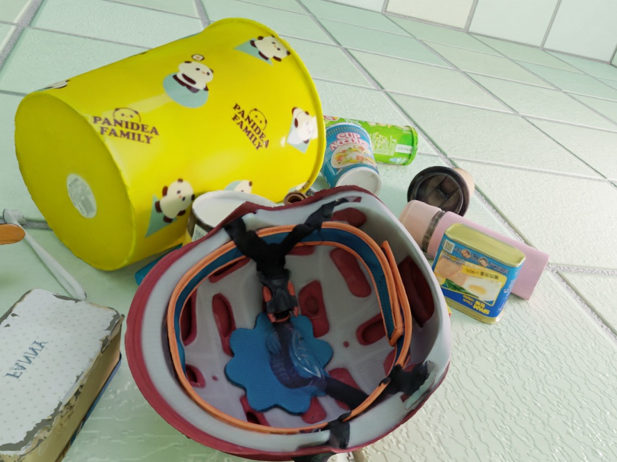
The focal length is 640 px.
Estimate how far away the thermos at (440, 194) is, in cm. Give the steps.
Opposite edges: (412, 179), (471, 195)
Physical size parallel to the image plane ≈ 9.3 cm
Size in the image = √((471 - 412)² + (195 - 179)²) = 61 px
Distance = focal length × physical size / size in the image = 640 × 9.3 / 61 = 97.6 cm
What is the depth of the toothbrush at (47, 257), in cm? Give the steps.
Opposite edges: (4, 208), (85, 300)
Physical size parallel to the image plane ≈ 12.3 cm
Size in the image = √((85 - 4)² + (300 - 208)²) = 123 px
Distance = focal length × physical size / size in the image = 640 × 12.3 / 123 = 64.0 cm
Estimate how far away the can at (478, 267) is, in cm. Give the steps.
Opposite edges: (434, 256), (511, 290)
Physical size parallel to the image plane ≈ 10.1 cm
Size in the image = √((511 - 434)² + (290 - 256)²) = 84 px
Distance = focal length × physical size / size in the image = 640 × 10.1 / 84 = 77.0 cm
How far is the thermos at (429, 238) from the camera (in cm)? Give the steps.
Opposite edges: (399, 216), (539, 277)
Physical size parallel to the image plane ≈ 20.4 cm
Size in the image = √((539 - 399)² + (277 - 216)²) = 153 px
Distance = focal length × physical size / size in the image = 640 × 20.4 / 153 = 85.3 cm
